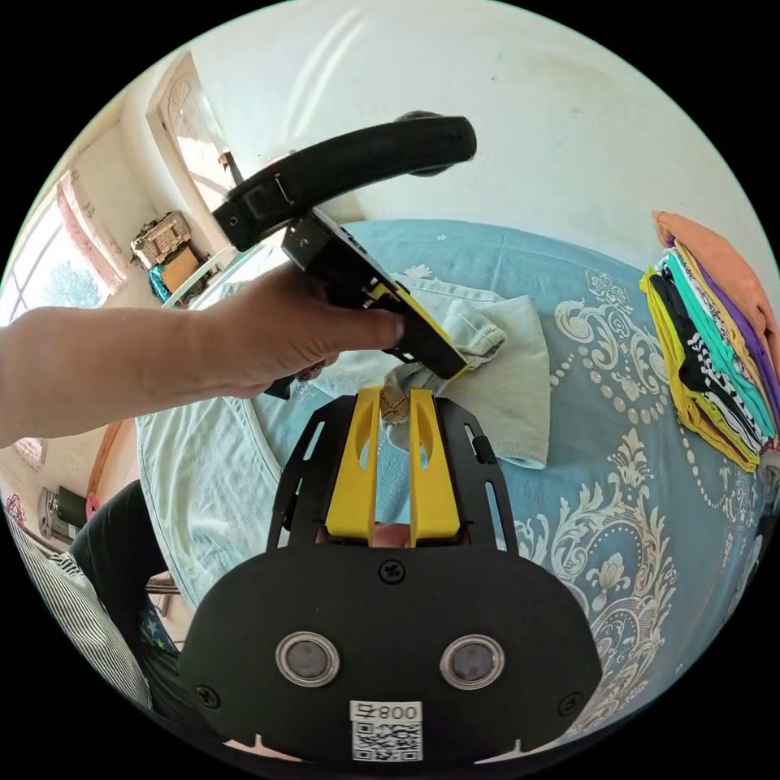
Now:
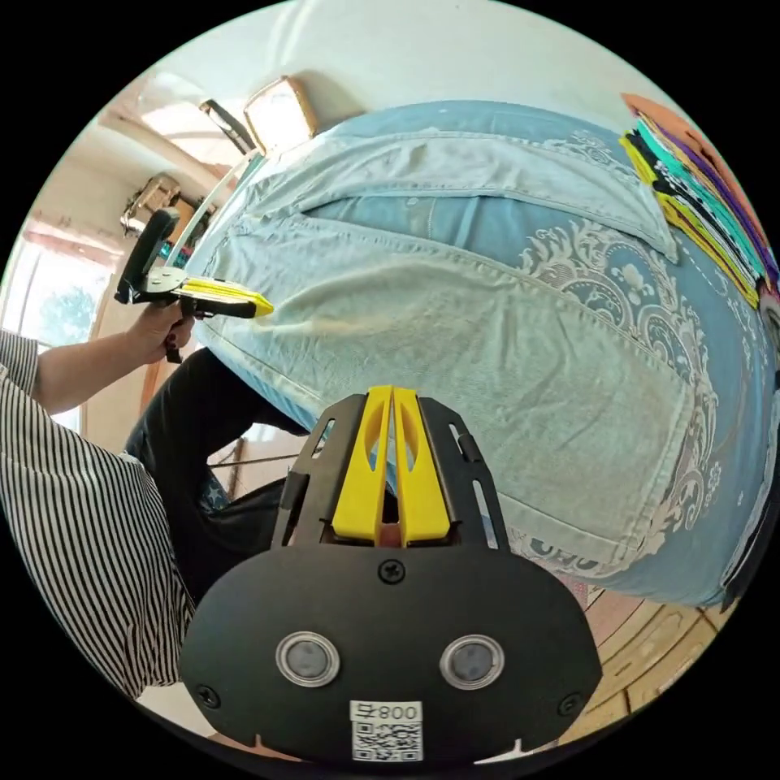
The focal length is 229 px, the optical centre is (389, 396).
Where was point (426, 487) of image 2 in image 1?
moved
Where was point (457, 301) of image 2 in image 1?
hidden
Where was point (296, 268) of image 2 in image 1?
[223, 465]
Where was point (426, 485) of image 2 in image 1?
moved
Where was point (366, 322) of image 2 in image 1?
hidden
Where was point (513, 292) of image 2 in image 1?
hidden
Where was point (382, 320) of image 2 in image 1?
hidden
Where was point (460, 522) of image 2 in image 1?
on the gripper
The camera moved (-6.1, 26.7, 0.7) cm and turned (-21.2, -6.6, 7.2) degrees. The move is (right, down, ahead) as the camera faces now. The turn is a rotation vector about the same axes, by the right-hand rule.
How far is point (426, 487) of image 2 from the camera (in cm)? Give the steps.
Match in image 1: it moved, so can't triangulate
Depth by eye ~ 7.1 cm
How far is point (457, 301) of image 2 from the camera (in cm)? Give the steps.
Match in image 1: hidden, so can't triangulate
Depth by eye ~ 27.1 cm
